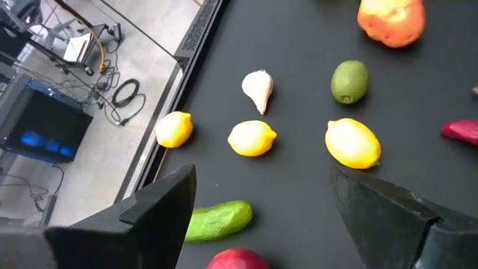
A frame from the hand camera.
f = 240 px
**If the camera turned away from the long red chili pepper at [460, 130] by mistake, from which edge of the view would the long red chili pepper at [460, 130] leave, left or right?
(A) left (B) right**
(B) right

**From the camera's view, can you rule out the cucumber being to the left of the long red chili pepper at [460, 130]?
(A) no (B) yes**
(A) no

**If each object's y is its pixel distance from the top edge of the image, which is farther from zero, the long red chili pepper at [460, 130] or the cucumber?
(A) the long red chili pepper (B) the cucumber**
(B) the cucumber

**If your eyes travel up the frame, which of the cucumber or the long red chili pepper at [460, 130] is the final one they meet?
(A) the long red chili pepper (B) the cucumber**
(A) the long red chili pepper

